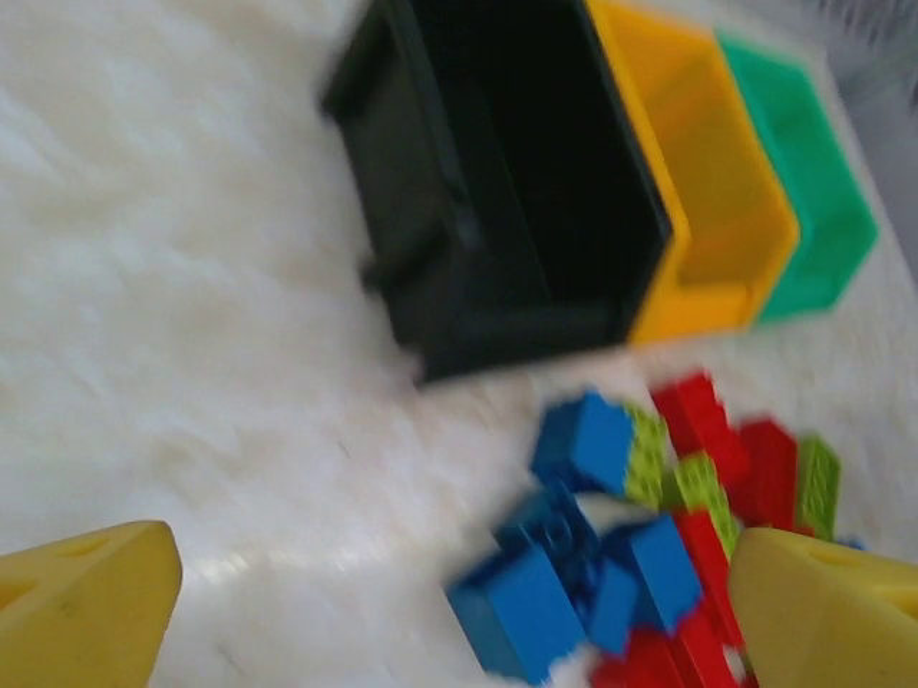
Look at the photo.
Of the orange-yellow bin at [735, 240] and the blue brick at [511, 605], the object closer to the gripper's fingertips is the blue brick.
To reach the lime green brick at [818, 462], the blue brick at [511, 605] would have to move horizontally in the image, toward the right.
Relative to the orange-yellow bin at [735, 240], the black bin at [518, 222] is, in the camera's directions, 13.7 cm to the left, 0.4 cm up and 2.9 cm back.
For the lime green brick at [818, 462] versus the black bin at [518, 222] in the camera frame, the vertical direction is down.
